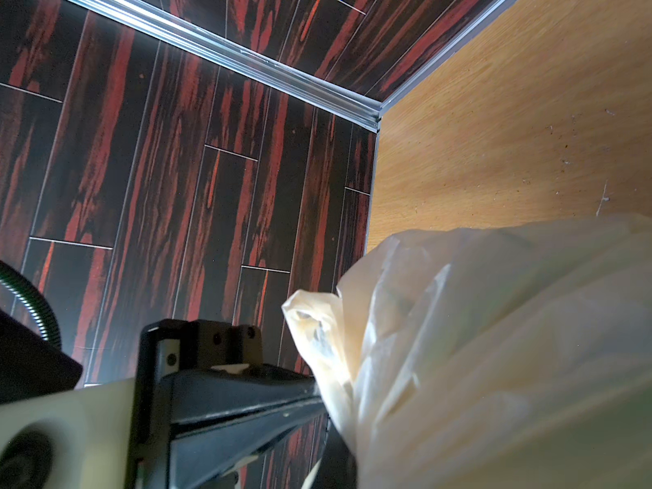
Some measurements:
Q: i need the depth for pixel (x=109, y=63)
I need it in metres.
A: 0.550 meters.
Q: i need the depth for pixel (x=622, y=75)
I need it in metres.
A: 0.232 meters.
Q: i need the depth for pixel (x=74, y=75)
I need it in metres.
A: 0.532 meters.
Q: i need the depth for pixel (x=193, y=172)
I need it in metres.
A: 0.598 meters.
